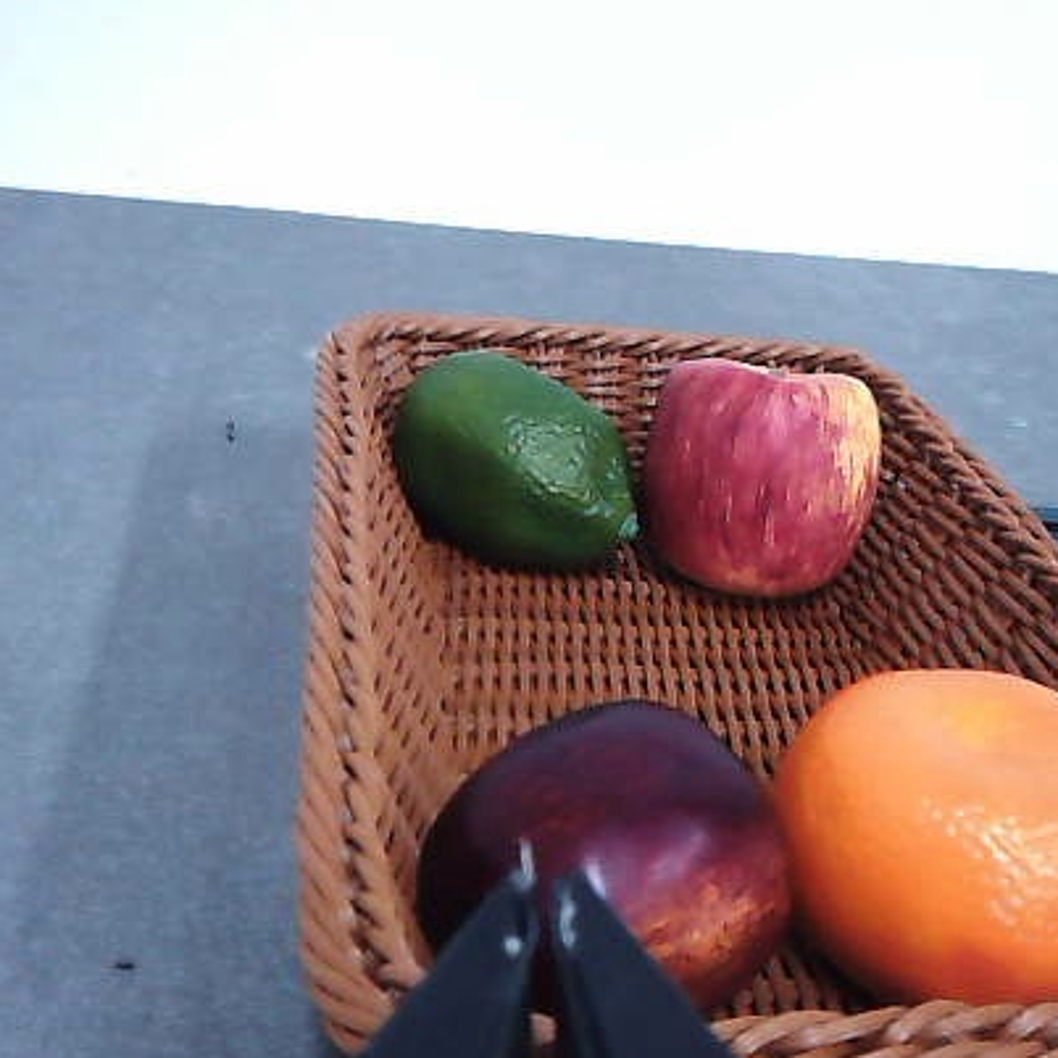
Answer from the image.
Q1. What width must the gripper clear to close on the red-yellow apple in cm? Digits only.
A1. 6.8

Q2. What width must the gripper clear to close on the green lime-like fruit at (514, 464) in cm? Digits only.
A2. 8.2

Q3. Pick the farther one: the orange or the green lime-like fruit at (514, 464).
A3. green lime-like fruit

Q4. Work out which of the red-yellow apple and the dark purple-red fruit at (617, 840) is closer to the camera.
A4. dark purple-red fruit

